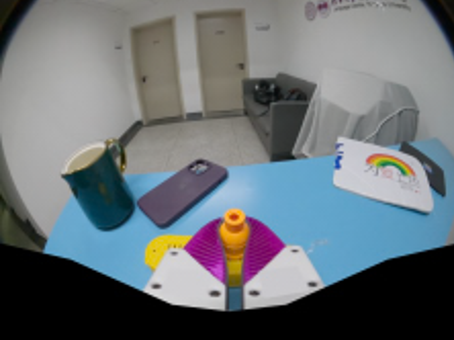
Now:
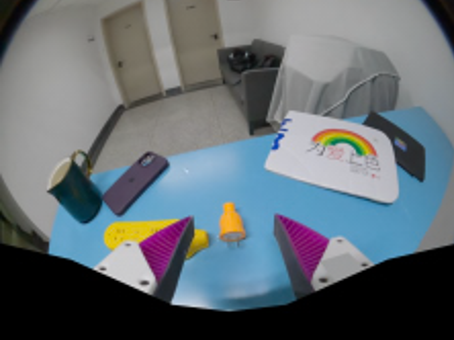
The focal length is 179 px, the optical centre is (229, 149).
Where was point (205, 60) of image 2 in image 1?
[229, 89]
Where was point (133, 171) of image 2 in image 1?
[182, 177]
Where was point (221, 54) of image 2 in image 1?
[246, 84]
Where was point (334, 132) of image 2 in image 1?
[381, 156]
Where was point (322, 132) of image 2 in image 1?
[372, 155]
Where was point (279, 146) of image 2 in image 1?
[340, 166]
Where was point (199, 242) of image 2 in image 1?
hidden
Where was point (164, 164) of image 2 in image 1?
[224, 174]
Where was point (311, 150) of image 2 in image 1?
[368, 170]
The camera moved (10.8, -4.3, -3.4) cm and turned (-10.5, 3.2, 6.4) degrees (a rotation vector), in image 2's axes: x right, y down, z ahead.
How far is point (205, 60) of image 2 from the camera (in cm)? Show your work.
Match in image 1: (229, 89)
Lens distortion: too large to triangulate
Depth by eye ≈ 304.1 cm
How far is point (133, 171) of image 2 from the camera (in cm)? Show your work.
Match in image 1: (182, 177)
Lens distortion: too large to triangulate
Depth by eye ≈ 34.4 cm
